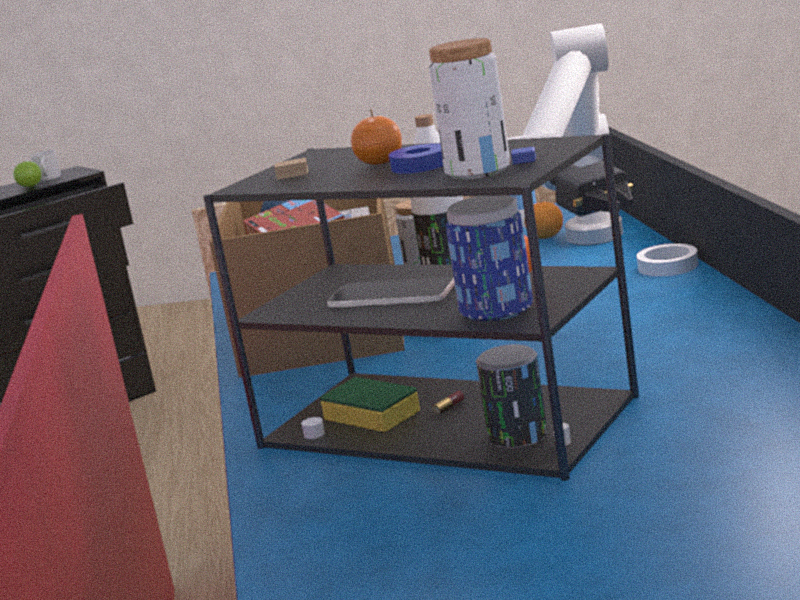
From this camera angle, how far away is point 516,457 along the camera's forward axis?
150.6 centimetres

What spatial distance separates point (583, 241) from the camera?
7.585 feet

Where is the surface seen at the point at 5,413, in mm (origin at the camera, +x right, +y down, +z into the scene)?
(-462, 133, 1479)

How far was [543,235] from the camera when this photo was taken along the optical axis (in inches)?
93.69

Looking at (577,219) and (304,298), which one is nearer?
(304,298)

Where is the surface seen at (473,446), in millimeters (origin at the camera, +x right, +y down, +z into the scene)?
(90, 180, 1555)

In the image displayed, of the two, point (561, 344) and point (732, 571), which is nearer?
point (732, 571)

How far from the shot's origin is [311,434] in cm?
165.5

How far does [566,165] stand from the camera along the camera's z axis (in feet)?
4.720

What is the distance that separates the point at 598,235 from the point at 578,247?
0.043 m

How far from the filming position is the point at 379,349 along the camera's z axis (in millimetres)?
1944

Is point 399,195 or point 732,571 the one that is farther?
point 399,195

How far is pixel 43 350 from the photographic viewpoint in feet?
5.760

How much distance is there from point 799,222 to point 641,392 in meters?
0.333

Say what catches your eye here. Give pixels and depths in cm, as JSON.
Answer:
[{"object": "jar", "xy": [469, 108], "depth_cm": 139.3}]

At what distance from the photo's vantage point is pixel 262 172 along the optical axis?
5.438ft

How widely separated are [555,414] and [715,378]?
33.2 centimetres

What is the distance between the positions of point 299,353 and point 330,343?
0.050 meters
